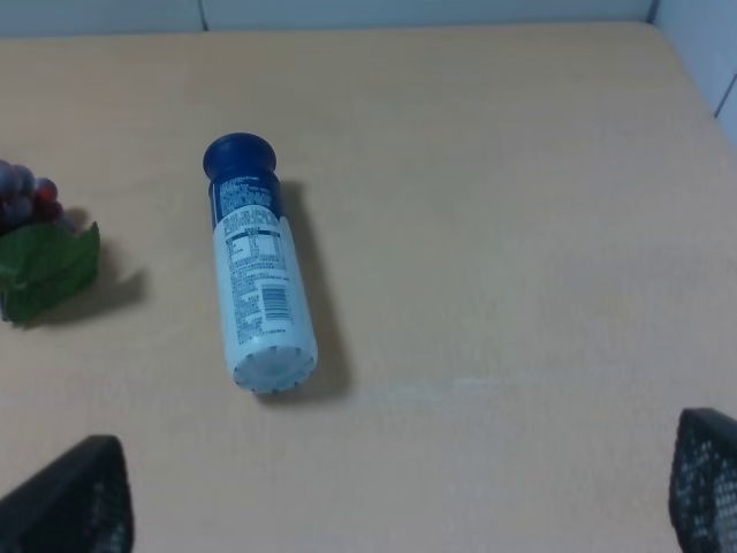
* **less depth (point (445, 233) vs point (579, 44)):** Point (445, 233).
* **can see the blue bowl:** No.
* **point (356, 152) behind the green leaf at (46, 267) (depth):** 13.6 cm.
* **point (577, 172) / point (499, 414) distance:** 22.4 cm.
